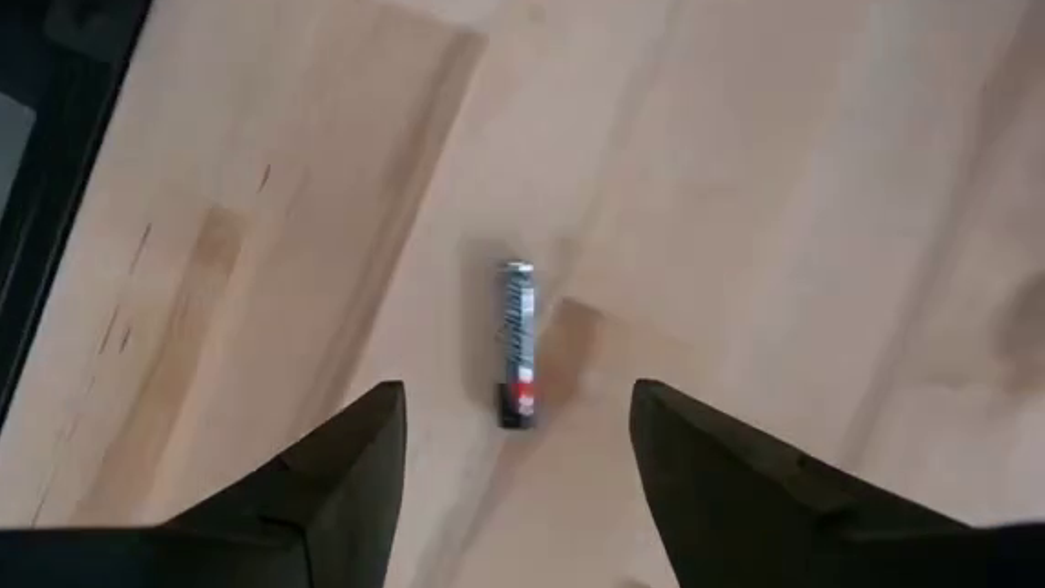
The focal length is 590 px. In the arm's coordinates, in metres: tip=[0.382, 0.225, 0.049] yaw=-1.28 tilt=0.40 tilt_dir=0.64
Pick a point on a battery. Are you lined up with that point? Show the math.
Battery: pixel (516, 391)
Where the gripper would land: (534, 380)
Error right in the picture ≈ -0.005 m
Error up in the picture ≈ -0.004 m
Picture right, in the arm's axes = (cos(yaw), sin(yaw)) = (cos(-1.28), sin(-1.28)) = (0.287, -0.958)
Picture up, in the arm's axes = (-sin(yaw), cos(yaw)) = (0.958, 0.287)
Move = error right × picture right + error up × picture up = -0.005 × (0.287, -0.958) + (-0.004) × (0.958, 0.287) = (-0.005, 0.004) m
Target = tip + move = (0.382, 0.225) + (-0.005, 0.004) = (0.377, 0.229) m
Length of the move = √((-0.005)² + 0.004²) = 0.006 m
Lined up (within 0.02 m)? 0.006 < 0.02, so yes
